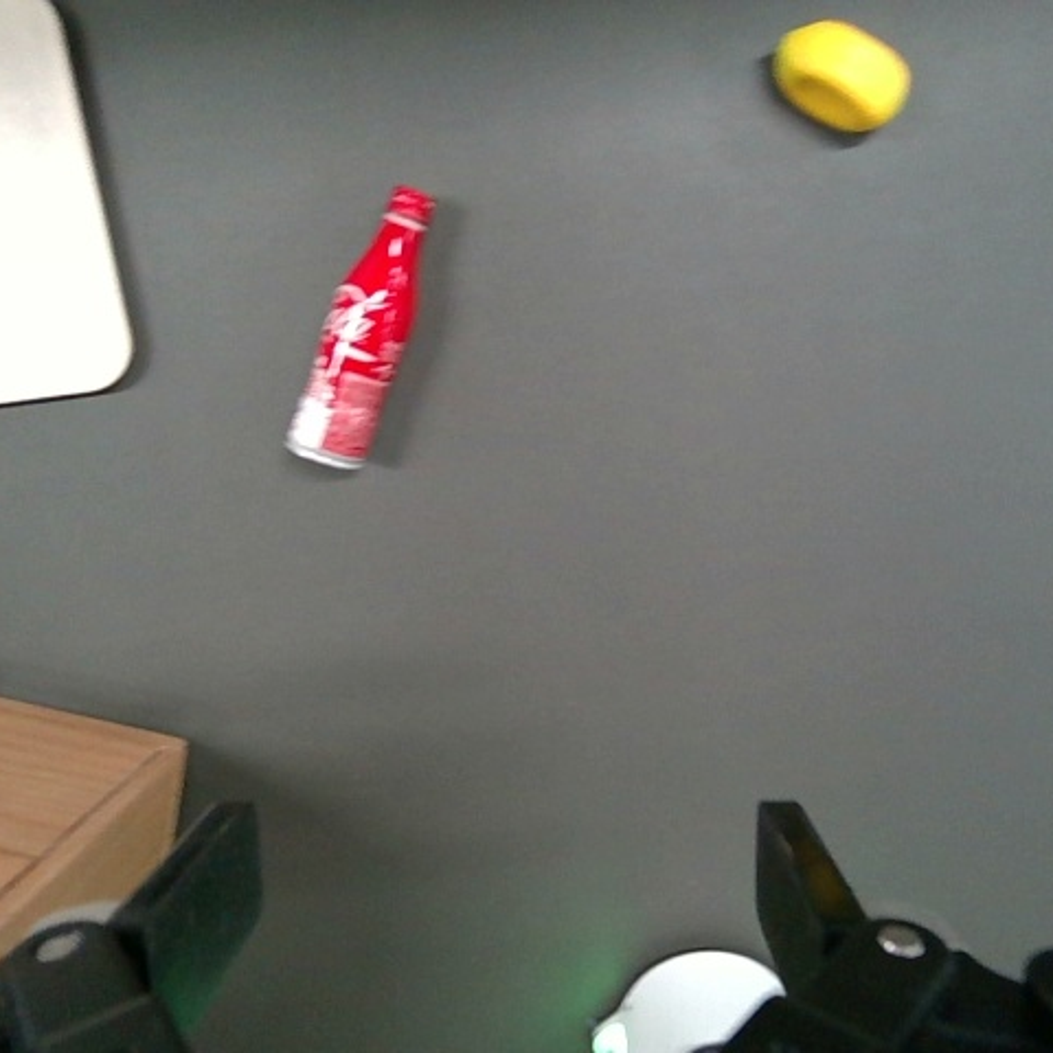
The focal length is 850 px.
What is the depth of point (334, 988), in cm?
70.5
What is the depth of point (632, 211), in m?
0.58
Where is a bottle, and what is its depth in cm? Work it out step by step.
Pixel: (374, 301)
Opposite edges: (322, 461), (412, 190)
Size in the image = √((412 − 322)² + (461 − 190)²) = 286 px
Actual size ≈ 18.6 cm
Distance from the camera = focal length × actual size ÷ size in the image = 850 × 18.6 ÷ 286 = 55.3 cm
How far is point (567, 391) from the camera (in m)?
0.61
